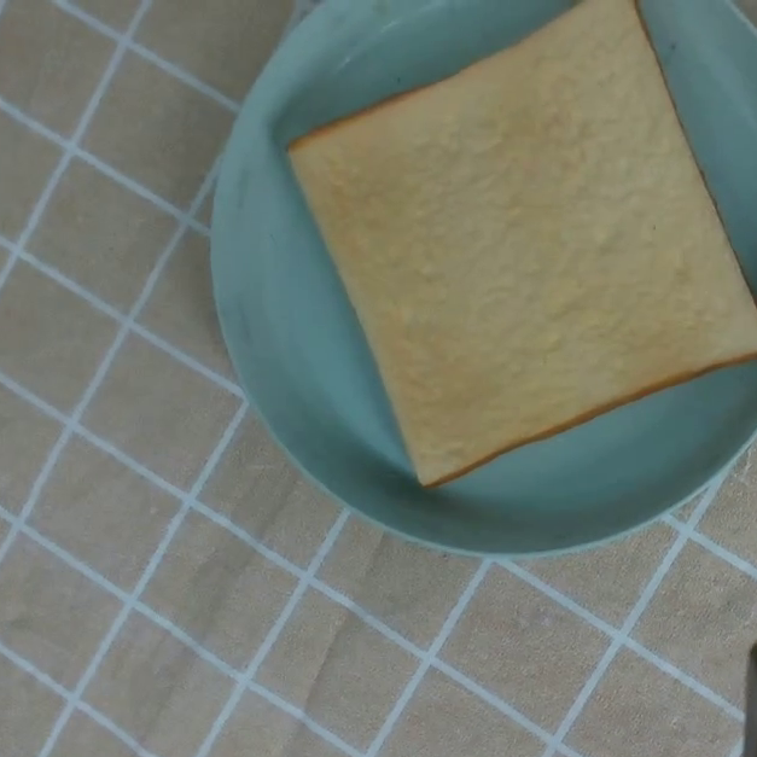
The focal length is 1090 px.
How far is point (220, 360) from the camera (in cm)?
36.3
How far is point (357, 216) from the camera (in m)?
0.33
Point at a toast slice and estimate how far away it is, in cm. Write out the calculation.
Position in the image: (512, 203)
Endpoints: (352, 306), (696, 168)
Size in the image = sqrt((696 - 352)^2 + (306 - 168)^2) = 371 px
Physical size ≈ 11.0 cm
Distance = focal length * physical size / size in the image = 1090 * 11.0 / 371 = 32.3 cm
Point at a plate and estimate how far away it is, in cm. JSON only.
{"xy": [565, 493], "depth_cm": 34.7}
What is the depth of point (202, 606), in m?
0.36
